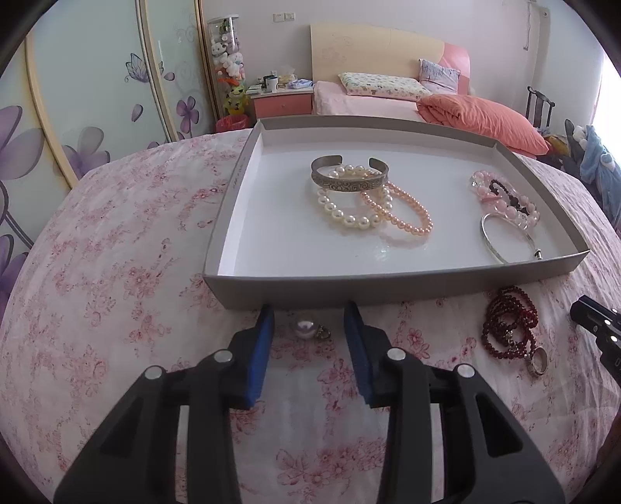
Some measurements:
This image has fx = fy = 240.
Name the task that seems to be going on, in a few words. Putting jewelry into a tray
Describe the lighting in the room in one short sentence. The room is lit by soft daylight, with a bright area at the right edge.
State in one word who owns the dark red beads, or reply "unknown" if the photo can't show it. Unknown
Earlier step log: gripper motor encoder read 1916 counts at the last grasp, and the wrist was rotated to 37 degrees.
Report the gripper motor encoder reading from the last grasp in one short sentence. The gripper motor encoder read 1916 counts at the last grasp.
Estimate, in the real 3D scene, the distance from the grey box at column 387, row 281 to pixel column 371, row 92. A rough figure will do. 1.70 m
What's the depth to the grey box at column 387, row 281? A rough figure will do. 0.11 m
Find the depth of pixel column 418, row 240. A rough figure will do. 0.16 m
